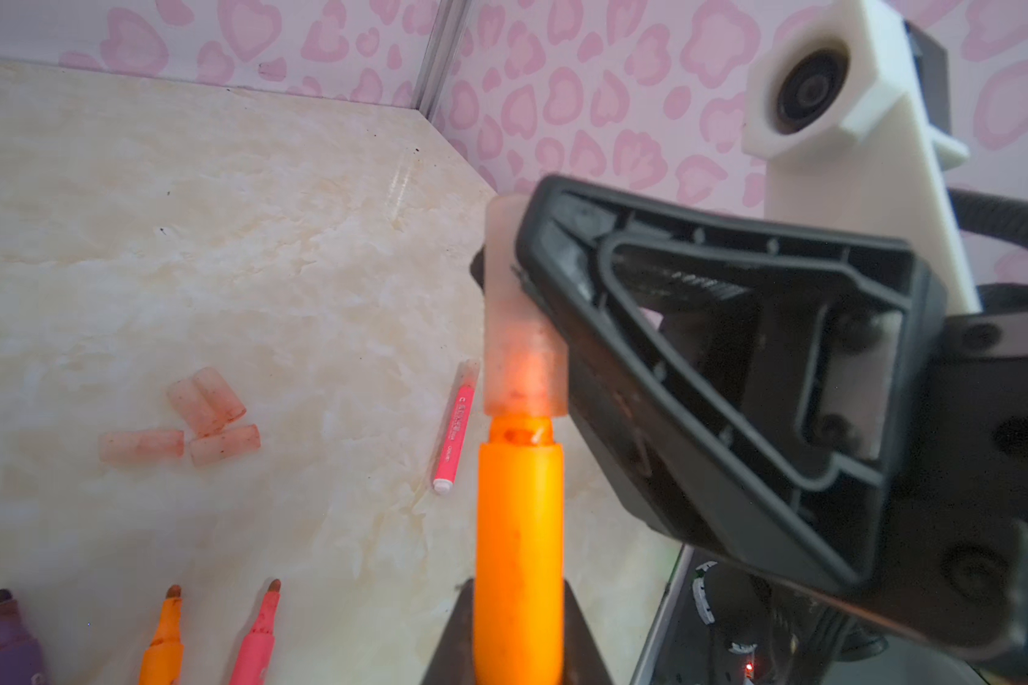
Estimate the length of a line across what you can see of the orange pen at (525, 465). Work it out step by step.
Physical size ≈ 1.4 cm
Opposite edges: (479, 465), (562, 466)
Size in the image = √((562 − 479)² + (466 − 465)²) = 83 px
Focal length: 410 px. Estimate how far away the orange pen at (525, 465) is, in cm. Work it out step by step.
Depth = focal length × physical size / size in the image = 410 × 1.4 / 83 = 6.9 cm
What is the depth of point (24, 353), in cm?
24.4
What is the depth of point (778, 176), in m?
0.128
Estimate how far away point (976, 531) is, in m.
0.063
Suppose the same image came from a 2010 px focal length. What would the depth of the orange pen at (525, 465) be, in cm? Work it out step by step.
Depth = focal length × physical size / size in the image = 2010 × 1.4 / 83 = 33.9 cm
